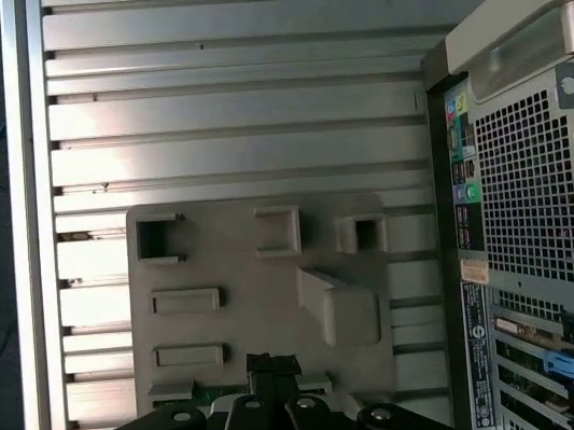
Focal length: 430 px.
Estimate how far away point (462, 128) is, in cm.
33.1
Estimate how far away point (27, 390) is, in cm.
35.5
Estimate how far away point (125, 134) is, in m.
0.368
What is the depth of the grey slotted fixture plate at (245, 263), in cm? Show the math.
Physical size ≈ 21.6 cm
Edge pixels: (131, 309), (387, 292)
Size in pixels = √((387 − 131)² + (309 − 292)²) = 257 px
Depth = focal length × physical size ÷ size in pixels = 430 × 21.6 ÷ 257 = 36.1 cm
